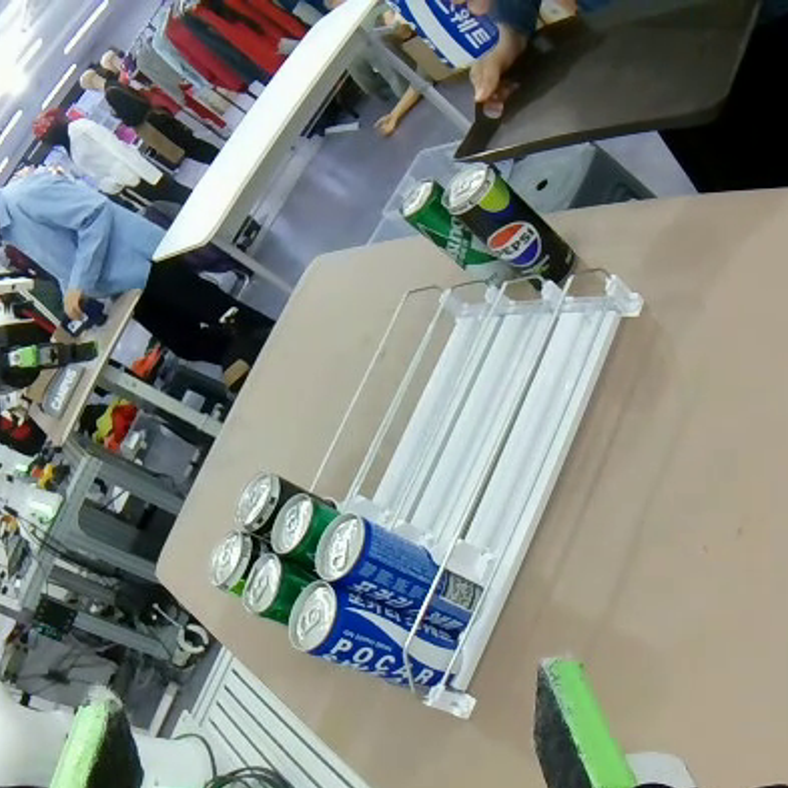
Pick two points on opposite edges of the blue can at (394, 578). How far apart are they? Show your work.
Actual size ≈ 5.1 cm
Edges: (383, 603), (412, 542)
Apparent size = √((412 − 383)² + (603 − 542)²) = 68 px
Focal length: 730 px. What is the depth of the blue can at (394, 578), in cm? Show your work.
Depth = focal length × actual size / apparent size = 730 × 5.1 / 68 = 54.7 cm
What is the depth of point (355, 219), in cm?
357.0
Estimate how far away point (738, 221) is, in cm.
54.2
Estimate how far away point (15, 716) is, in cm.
83.1
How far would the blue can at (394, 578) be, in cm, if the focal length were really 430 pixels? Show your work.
Depth = focal length × actual size / apparent size = 430 × 5.1 / 68 = 32.2 cm
